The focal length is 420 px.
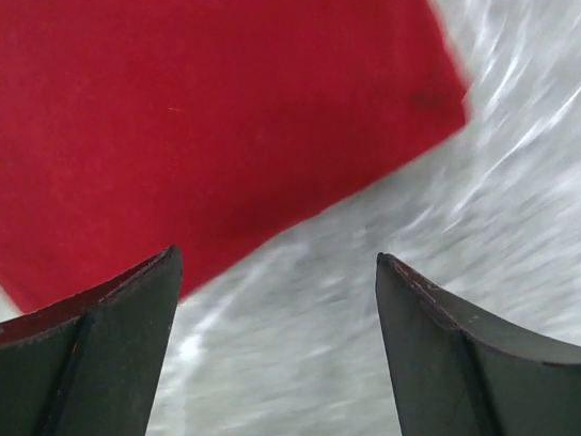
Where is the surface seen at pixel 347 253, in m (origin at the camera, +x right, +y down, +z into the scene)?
(0.035, 0.022, 0.254)

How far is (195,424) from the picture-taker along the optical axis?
261 millimetres

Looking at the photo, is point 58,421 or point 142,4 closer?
point 58,421

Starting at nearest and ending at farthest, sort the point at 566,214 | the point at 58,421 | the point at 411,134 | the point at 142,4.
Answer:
the point at 58,421 → the point at 142,4 → the point at 411,134 → the point at 566,214

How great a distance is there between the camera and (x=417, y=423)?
10.1cm

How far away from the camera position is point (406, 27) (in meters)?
0.210

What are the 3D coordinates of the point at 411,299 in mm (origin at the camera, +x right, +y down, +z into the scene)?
(31, 21, 105)

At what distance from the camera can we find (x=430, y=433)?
0.295 ft

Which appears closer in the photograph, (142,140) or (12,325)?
(12,325)

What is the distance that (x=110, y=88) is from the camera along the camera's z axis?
20.2 cm

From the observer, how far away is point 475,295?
27.3 centimetres

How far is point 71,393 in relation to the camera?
0.256ft

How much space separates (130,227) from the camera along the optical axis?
21.0 centimetres

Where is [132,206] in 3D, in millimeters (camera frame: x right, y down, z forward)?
(-79, -6, 209)

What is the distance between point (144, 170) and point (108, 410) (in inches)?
5.39

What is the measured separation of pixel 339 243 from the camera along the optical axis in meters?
0.252

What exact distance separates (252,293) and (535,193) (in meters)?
0.191

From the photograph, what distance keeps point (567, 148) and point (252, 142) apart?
20.3 cm

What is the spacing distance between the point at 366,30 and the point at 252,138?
0.264 feet

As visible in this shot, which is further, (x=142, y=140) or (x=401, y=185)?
(x=401, y=185)

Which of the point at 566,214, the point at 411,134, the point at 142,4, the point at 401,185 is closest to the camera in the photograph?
the point at 142,4

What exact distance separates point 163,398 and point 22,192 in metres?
0.143

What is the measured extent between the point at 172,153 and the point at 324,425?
0.652ft
